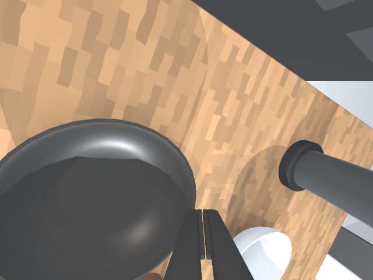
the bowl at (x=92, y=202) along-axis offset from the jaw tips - 70mm.
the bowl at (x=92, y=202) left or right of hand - Left.
